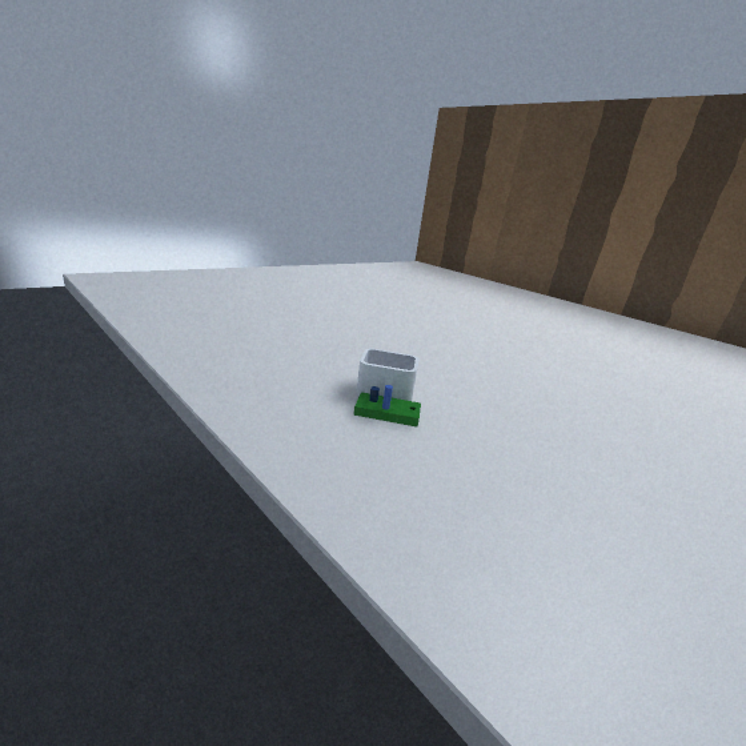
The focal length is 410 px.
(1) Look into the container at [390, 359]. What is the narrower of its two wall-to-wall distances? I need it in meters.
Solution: 0.050 m.
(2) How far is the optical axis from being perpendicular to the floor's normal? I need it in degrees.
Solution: 24°.
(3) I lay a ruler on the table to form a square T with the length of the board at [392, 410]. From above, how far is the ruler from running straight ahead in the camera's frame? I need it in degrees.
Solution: 9°.
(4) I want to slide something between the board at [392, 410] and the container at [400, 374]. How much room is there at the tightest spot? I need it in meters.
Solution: 0.005 m.
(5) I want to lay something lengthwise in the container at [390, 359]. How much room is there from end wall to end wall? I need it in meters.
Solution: 0.064 m.
